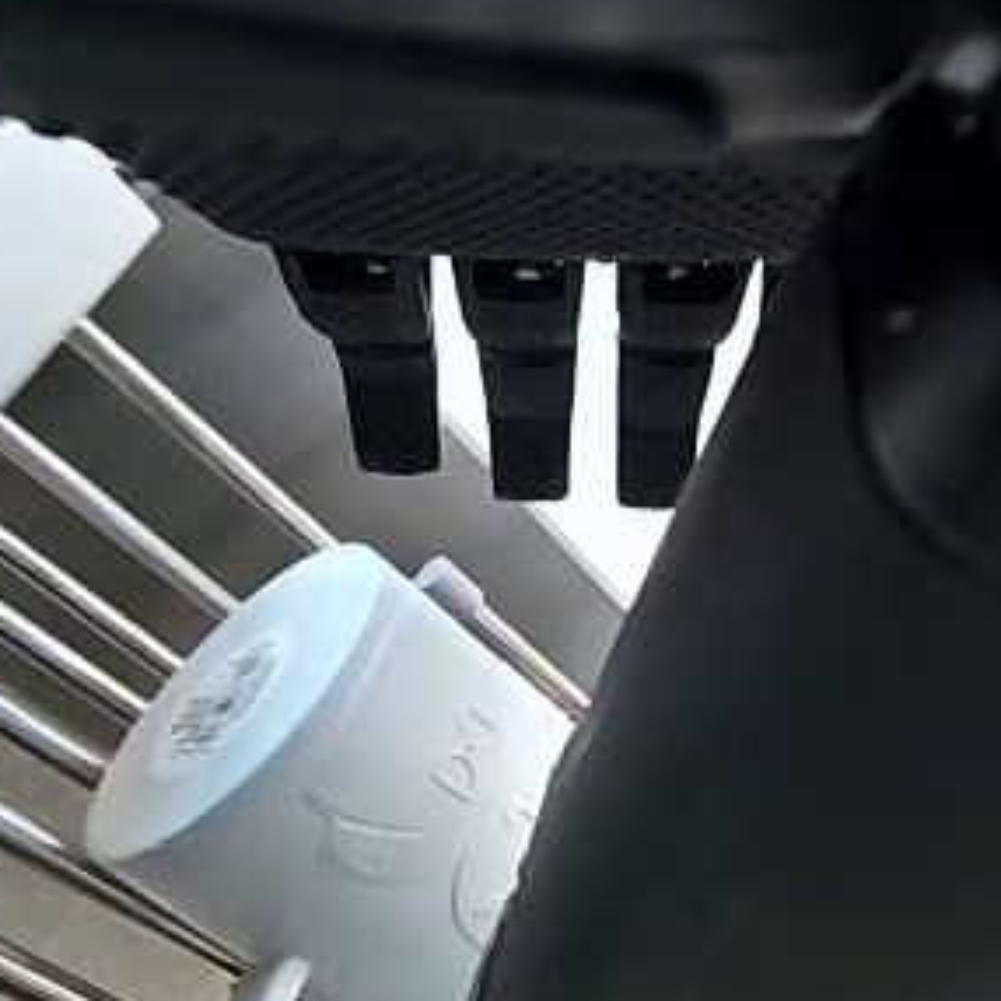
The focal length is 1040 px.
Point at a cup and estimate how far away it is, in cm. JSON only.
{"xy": [337, 789], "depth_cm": 17.6}
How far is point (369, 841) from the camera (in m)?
0.179
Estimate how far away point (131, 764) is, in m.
0.195
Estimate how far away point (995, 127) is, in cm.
4.6
